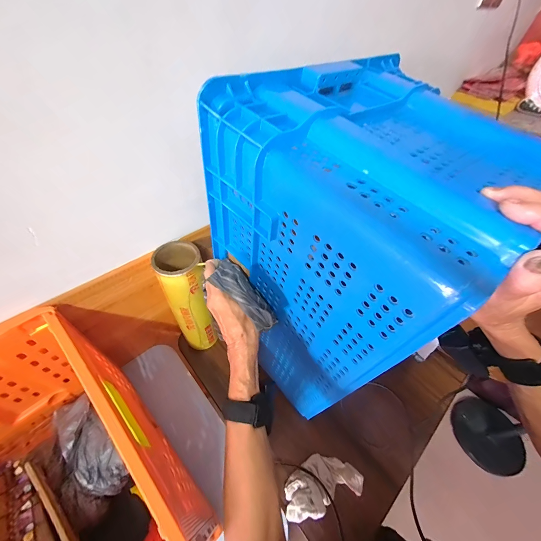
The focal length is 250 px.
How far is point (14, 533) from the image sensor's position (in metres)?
0.333

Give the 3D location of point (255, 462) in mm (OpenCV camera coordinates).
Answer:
(-17, 217, 284)

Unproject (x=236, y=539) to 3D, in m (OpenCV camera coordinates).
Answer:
(-0.033, 0.268, 0.250)

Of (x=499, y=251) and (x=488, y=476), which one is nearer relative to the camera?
(x=499, y=251)

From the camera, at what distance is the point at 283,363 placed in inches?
19.87

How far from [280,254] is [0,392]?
1.723 feet

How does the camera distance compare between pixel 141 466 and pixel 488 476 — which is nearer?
pixel 141 466

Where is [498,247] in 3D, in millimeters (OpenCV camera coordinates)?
(170, -17, 187)

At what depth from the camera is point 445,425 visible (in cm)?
118.4

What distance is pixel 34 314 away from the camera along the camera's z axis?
0.372m

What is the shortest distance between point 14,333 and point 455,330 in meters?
0.603

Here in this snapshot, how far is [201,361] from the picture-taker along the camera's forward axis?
0.638 metres

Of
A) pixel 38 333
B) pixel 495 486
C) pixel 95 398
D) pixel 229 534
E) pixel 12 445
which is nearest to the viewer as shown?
pixel 229 534

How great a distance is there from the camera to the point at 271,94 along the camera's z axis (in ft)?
0.946

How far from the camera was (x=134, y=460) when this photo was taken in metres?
0.277

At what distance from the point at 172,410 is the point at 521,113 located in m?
1.559

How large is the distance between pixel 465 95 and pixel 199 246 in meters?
1.210

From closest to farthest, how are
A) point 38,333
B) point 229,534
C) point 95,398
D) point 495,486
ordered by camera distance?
point 229,534 < point 95,398 < point 38,333 < point 495,486

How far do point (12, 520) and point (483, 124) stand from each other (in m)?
0.830

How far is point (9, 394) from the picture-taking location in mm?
434

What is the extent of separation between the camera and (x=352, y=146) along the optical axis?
249 mm

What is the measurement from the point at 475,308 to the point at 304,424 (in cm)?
50.5
